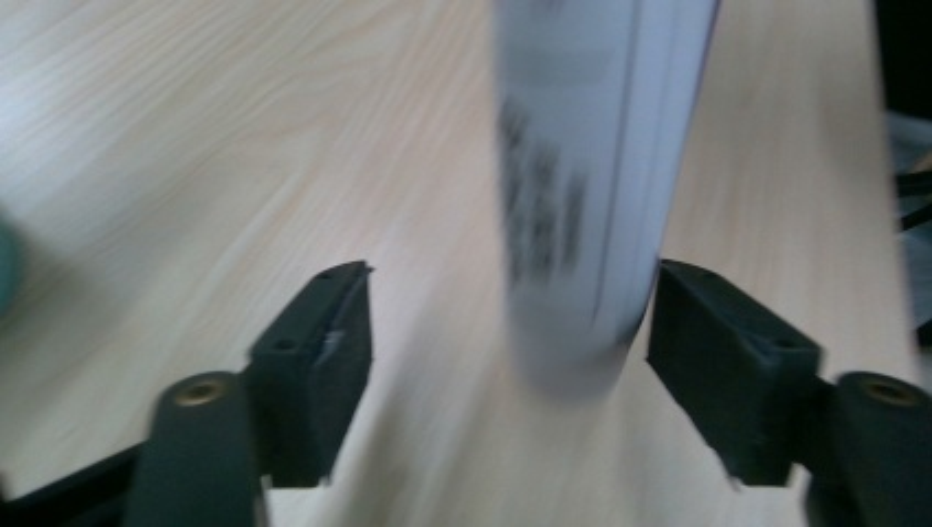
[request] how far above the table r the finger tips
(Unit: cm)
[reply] about 4.1 centimetres
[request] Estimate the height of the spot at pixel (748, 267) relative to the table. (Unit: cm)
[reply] about 0.0 centimetres
